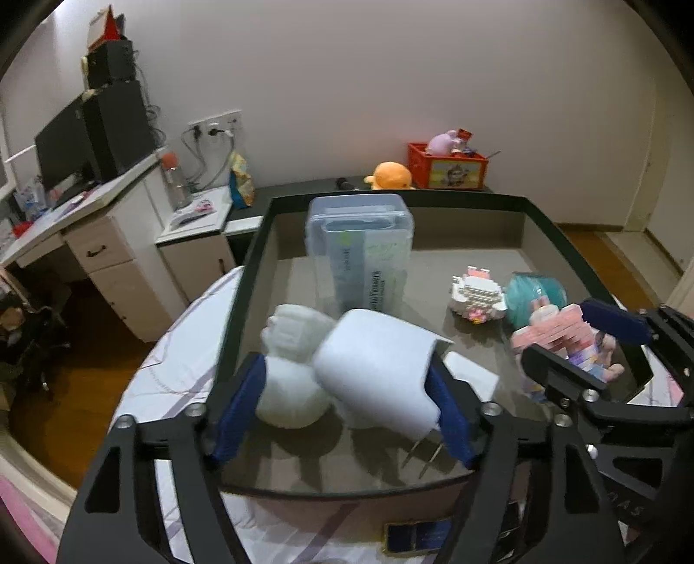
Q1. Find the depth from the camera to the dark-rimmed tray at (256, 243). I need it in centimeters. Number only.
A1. 19

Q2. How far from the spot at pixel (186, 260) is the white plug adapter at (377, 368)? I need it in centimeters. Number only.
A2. 105

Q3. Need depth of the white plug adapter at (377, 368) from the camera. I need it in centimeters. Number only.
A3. 10

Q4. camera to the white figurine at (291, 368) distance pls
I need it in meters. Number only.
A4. 0.13

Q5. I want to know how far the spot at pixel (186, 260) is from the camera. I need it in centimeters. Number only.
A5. 93

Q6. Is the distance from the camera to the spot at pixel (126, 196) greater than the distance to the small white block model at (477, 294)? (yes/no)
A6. yes

